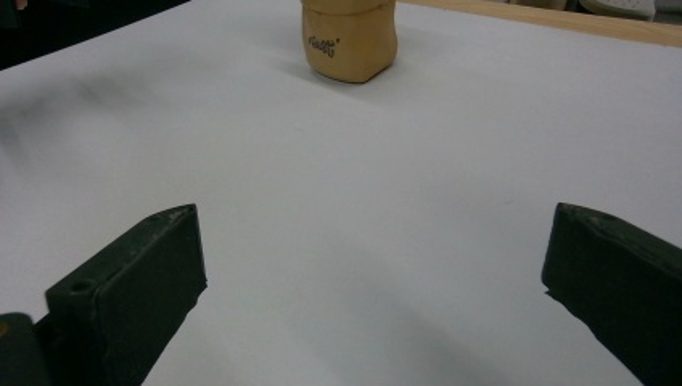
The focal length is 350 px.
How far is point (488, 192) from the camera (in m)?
0.195
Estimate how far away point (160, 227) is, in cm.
7.4
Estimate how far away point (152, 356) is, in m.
0.068
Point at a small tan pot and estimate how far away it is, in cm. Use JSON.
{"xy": [349, 26], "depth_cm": 26.7}
